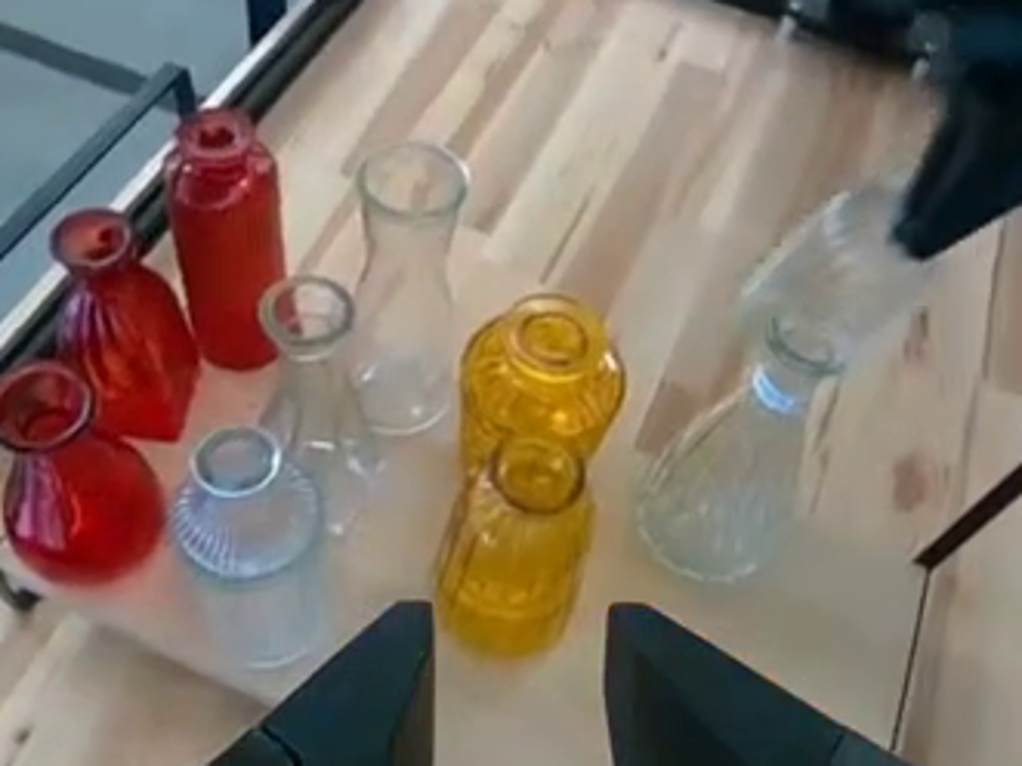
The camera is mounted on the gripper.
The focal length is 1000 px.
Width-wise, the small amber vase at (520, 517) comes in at 2 inches.
